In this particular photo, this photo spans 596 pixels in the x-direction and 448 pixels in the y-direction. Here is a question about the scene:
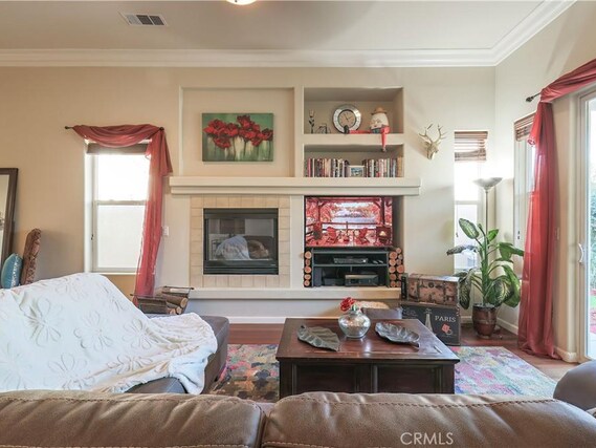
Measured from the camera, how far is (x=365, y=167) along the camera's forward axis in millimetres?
3964

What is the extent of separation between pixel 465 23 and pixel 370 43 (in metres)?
0.94

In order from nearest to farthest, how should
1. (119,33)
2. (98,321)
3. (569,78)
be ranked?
(98,321) → (569,78) → (119,33)

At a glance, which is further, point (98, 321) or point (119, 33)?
point (119, 33)

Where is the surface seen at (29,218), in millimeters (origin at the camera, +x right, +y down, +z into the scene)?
(-3196, -63, 3900)

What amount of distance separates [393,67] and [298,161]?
5.15 feet

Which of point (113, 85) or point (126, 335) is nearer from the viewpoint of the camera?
point (126, 335)

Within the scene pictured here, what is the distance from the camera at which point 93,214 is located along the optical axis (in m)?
4.05

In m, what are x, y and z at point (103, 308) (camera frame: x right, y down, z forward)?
(-1.10, 0.48, 1.85)

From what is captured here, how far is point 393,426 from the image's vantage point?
0.54 meters

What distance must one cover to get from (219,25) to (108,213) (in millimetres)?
2559

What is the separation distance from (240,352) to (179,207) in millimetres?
1871

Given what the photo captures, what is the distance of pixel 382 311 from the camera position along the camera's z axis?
109 inches

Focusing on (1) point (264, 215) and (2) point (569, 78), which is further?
(1) point (264, 215)

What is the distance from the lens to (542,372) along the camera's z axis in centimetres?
257

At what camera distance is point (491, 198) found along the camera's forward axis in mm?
3875

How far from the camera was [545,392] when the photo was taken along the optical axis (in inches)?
88.7

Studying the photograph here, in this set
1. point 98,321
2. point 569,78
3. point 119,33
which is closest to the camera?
point 98,321

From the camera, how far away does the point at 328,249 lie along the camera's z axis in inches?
156

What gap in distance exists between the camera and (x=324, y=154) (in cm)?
420

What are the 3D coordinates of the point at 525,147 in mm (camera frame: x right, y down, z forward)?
(2421, -814, 3437)

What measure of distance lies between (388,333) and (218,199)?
2.54 metres

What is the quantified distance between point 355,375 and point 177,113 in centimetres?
346
